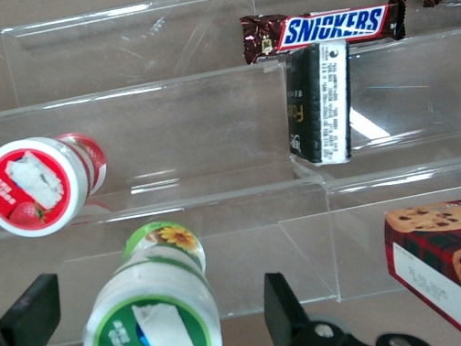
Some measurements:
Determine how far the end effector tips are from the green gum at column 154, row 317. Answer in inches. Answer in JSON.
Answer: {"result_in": 1.0}
